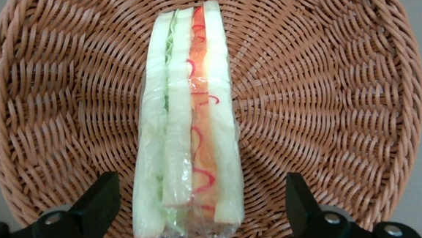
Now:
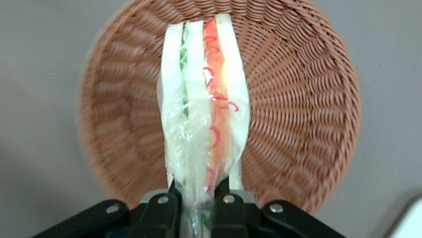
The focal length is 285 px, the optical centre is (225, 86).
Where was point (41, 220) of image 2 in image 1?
out of view
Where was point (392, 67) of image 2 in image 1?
out of view
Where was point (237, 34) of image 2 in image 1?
[241, 0]
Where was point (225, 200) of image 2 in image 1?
on the gripper
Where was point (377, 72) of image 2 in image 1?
out of view
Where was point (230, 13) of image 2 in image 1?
out of view
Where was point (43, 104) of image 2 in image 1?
out of view
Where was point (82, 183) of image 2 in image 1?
[2, 211]
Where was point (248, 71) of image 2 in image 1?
[255, 52]
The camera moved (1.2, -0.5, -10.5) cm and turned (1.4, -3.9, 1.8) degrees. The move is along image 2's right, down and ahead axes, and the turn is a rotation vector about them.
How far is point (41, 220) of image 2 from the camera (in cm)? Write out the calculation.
Same point in image 1: out of view, so can't triangulate
Estimated depth ≈ 35.7 cm
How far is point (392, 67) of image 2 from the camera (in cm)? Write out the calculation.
Same point in image 1: out of view, so can't triangulate
Estimated depth ≈ 34.6 cm
